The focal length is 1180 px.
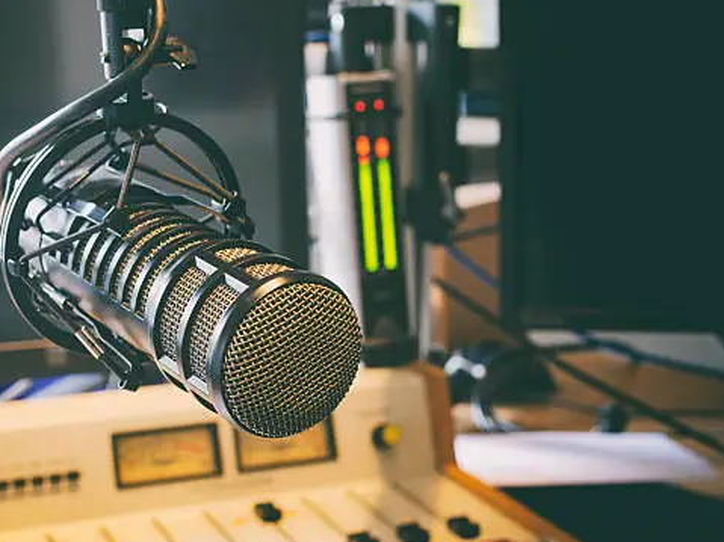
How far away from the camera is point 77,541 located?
110 cm

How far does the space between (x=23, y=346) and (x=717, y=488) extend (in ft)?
2.67

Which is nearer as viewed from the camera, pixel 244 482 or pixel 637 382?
pixel 244 482

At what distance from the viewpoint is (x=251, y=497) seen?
47.4 inches

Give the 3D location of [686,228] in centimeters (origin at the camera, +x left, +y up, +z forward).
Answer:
(-37, 5, 134)

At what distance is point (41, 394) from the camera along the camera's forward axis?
58.8 inches

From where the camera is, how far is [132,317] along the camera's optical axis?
57 centimetres

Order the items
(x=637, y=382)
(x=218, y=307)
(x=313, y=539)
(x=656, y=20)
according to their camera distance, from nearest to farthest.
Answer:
(x=218, y=307) → (x=313, y=539) → (x=656, y=20) → (x=637, y=382)

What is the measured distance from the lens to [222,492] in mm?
1196

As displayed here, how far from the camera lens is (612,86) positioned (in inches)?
53.0

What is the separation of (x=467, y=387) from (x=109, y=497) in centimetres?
65

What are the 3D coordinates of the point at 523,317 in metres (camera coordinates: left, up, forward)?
(-0.19, -0.05, 1.39)

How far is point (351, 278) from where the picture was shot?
1.34 meters

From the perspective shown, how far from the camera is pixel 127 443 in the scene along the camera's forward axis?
46.3 inches

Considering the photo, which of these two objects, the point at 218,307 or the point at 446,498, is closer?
the point at 218,307

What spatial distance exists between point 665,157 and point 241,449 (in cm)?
57

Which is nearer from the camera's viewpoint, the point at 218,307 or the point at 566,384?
the point at 218,307

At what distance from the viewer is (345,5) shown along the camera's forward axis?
138cm

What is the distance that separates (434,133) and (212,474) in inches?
19.7

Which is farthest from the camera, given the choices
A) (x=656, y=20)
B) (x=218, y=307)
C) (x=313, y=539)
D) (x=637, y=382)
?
(x=637, y=382)

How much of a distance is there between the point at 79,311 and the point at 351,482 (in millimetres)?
682

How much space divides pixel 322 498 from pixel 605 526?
31cm

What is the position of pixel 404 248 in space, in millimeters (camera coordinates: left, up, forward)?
(-49, 26, 1382)
